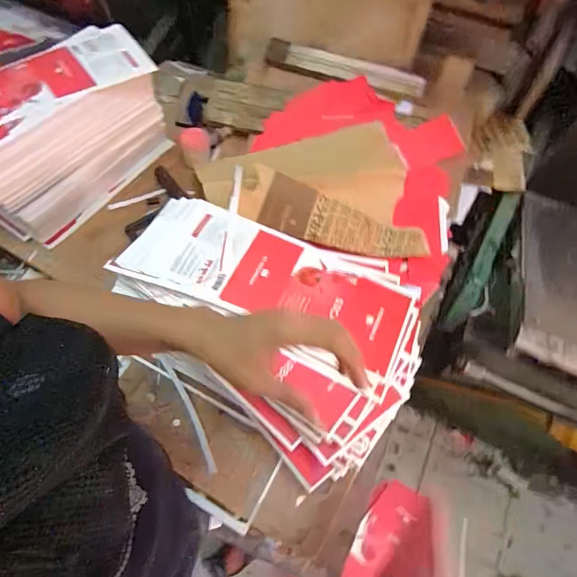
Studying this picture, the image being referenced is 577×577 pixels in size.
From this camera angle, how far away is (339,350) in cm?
31.6

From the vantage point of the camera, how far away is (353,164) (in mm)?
959

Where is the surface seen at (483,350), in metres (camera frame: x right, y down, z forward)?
(0.471, 0.158, 1.049)

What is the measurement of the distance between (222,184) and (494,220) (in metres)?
0.709

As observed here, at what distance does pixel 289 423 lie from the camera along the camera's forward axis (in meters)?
0.592

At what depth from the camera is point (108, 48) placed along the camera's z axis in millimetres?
852

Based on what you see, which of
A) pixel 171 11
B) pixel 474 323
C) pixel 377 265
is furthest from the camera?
pixel 171 11

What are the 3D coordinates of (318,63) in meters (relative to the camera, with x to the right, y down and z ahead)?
(0.068, -0.549, 1.073)

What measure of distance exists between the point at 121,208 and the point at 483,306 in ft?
2.928

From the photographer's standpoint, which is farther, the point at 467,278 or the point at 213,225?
the point at 467,278

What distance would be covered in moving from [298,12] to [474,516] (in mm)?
1724

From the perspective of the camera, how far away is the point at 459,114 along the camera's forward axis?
4.110 ft

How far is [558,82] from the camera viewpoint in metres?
1.142

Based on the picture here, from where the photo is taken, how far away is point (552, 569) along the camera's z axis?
1504mm

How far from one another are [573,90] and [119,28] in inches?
43.11

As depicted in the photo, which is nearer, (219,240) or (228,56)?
(219,240)

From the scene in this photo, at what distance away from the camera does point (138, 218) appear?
0.907 meters

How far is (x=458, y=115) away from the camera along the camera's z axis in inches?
49.34

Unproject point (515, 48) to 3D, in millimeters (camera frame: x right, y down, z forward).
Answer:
(552, -586, 1130)

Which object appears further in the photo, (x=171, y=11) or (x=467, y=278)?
(x=171, y=11)

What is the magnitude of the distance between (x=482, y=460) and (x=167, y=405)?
1392 millimetres

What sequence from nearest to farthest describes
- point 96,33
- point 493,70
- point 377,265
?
point 377,265, point 96,33, point 493,70

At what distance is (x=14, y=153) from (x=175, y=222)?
13.26 inches
